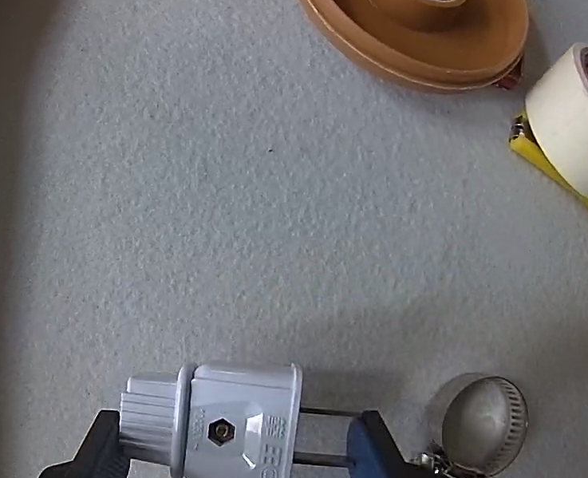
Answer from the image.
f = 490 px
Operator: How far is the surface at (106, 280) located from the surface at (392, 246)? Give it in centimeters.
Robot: 8.8 centimeters
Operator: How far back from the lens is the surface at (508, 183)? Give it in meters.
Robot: 0.164 meters
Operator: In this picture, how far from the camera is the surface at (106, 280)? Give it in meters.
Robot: 0.136 meters
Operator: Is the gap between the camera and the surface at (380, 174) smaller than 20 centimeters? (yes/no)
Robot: yes
